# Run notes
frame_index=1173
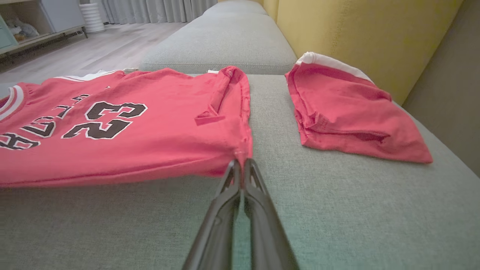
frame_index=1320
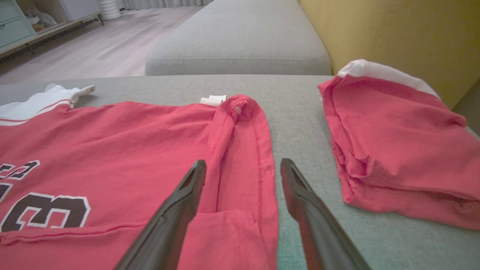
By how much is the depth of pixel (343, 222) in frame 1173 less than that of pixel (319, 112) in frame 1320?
80 millimeters
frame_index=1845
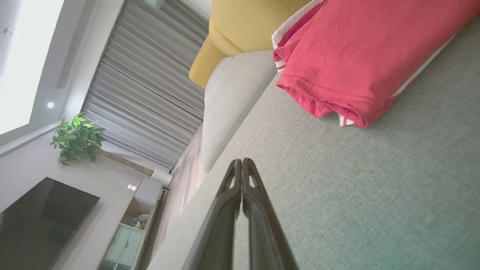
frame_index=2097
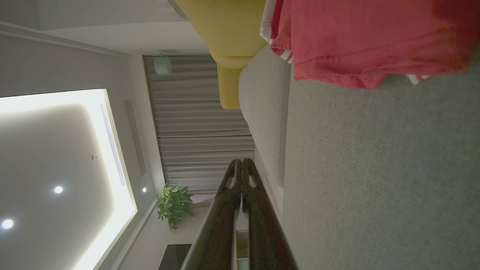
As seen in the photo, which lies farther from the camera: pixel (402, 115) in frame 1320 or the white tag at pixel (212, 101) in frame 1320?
the white tag at pixel (212, 101) in frame 1320
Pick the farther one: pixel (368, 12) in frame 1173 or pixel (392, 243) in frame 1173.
pixel (368, 12) in frame 1173
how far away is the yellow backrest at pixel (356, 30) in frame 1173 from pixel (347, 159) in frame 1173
407 millimeters
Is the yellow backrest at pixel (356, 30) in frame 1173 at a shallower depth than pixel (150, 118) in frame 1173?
no
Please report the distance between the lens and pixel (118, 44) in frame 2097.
2213 millimeters
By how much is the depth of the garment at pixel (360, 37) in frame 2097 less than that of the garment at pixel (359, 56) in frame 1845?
44 millimeters
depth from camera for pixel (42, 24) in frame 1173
1779 millimeters
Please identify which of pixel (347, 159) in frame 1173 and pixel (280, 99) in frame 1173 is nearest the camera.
pixel (347, 159) in frame 1173
